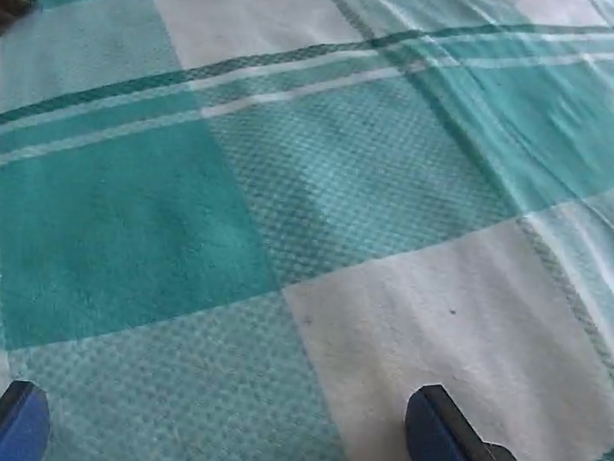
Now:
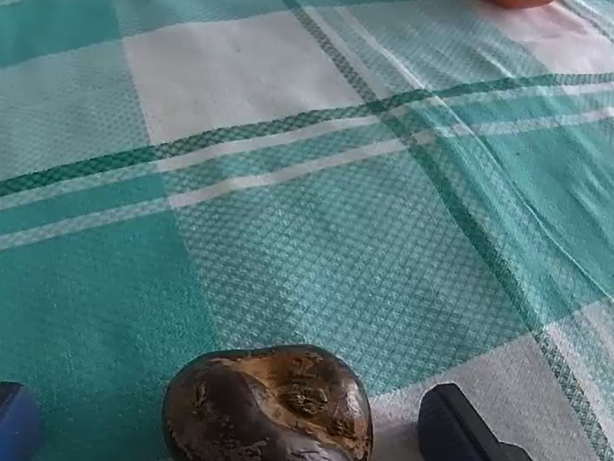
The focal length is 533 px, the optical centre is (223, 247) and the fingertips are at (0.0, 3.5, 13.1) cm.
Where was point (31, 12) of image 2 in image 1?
out of view
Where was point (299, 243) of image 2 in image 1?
[314, 141]
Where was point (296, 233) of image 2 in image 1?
[311, 134]
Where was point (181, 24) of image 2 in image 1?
out of view
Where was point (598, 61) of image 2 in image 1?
[575, 16]
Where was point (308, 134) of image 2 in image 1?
[318, 62]
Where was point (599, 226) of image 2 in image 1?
[573, 144]
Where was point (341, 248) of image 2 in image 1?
[349, 147]
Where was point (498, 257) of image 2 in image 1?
[482, 159]
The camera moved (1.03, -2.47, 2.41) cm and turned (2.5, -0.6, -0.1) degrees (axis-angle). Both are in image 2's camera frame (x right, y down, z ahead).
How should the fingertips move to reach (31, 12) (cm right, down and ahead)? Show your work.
In image 1: out of view, so can't triangulate
Estimated depth ≈ 23.6 cm
Right of the camera ≈ -9.6 cm
Down from the camera ≈ -11.7 cm
From the fingertips = (right, down, depth) − fingertips = (-9.6, -11.7, 23.6) − (0.0, 3.5, 13.1) = (-9.6, -15.2, 10.5) cm
If I closed now, would that point be between the fingertips? no
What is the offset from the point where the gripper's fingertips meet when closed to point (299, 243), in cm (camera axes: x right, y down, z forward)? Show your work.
In image 1: (314, 141)
Lens distortion: small
Without the rotation = (314, 141) rotated by (-2.5, 0.6, 0.1) degrees = (319, 165)
Disparity in y = 165 − 243 = -78 px
Pixels from centre = 165 − 247 = -82 px
Depth = (focal length × move down − pixels from centre × move ahead) ÷ disparity = (533 × (-2.47) − (-82) × 2.41) ÷ (-78) = (-1316.51 − (-197.62)) ÷ (-78) = -1118.89 ÷ (-78) = 14.3 cm
Right of the camera = (x − centre x) × depth ÷ focal length = (299 − 223) × 14.3 ÷ 533 = 2.0 cm
Down from the camera = (y − centre y) × depth ÷ focal length = (243 − 247) × 14.3 ÷ 533 = -0.1 cm
From the fingertips = (right, down, depth) − fingertips = (2.0, -0.1, 14.3) − (0.0, 3.5, 13.1) = (2.0, -3.6, 1.2) cm
If I closed now, would that point be between the fingertips? no
